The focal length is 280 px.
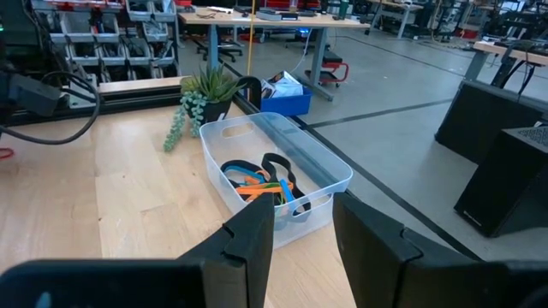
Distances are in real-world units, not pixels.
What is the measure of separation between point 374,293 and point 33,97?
50.1 centimetres

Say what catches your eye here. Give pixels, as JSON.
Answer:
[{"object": "clear bin", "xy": [325, 174]}]

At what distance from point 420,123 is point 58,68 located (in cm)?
278.9

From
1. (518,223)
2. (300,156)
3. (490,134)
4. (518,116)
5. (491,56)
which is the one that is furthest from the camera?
(491,56)

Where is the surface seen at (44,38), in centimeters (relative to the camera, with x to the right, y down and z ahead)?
(-38.1, -19.3, 45.2)

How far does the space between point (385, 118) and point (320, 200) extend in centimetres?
252.5

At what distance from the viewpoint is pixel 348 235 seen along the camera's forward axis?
88 mm

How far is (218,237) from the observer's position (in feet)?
0.22

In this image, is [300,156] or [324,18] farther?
[324,18]

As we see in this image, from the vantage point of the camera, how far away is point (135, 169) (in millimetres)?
429

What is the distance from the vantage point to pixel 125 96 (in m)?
0.61

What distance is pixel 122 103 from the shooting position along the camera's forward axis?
574mm

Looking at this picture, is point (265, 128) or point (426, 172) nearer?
point (265, 128)

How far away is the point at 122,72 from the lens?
6.499 ft

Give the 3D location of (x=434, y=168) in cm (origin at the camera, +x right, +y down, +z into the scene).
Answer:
(116.3, 9.2, 202.0)

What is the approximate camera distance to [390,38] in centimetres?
589.4

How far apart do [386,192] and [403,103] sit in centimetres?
165.7

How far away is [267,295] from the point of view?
11.03 inches
